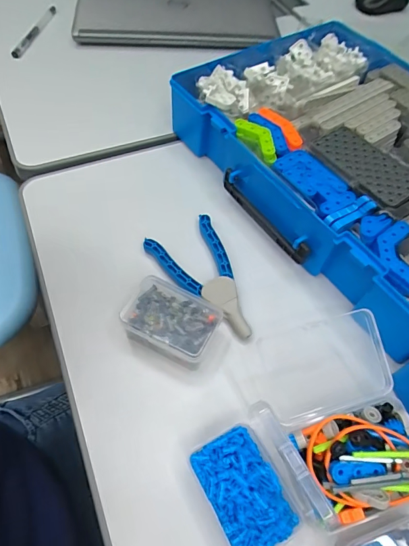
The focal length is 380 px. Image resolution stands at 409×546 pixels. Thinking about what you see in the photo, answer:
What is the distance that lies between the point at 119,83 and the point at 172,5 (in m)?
0.162

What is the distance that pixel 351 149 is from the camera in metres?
0.356

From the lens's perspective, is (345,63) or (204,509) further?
(345,63)

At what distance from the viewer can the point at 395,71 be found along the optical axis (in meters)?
0.415

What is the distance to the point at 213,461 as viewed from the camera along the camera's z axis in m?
0.256

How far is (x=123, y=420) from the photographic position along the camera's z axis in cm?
29.2

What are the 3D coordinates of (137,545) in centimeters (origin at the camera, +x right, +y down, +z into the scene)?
(-4.5, 18.1, 25.2)

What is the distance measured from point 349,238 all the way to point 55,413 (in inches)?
15.21

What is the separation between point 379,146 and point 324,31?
0.620ft

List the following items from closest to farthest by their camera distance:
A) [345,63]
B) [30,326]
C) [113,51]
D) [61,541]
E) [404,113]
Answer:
[61,541]
[404,113]
[345,63]
[113,51]
[30,326]

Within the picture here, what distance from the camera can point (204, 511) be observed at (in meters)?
0.264

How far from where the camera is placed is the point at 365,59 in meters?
0.432

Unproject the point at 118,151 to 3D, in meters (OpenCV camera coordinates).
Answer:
(-0.100, -0.140, 0.440)

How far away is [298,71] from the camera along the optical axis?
410mm

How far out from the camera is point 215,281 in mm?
340

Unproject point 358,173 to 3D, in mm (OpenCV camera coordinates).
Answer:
(138, -90, 342)

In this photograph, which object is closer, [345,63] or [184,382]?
[184,382]

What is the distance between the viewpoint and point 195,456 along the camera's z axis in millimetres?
259

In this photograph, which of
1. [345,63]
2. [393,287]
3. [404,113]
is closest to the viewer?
[393,287]

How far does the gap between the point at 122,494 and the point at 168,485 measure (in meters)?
0.032

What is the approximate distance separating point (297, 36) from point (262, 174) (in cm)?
20.0

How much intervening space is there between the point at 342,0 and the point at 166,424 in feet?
2.246
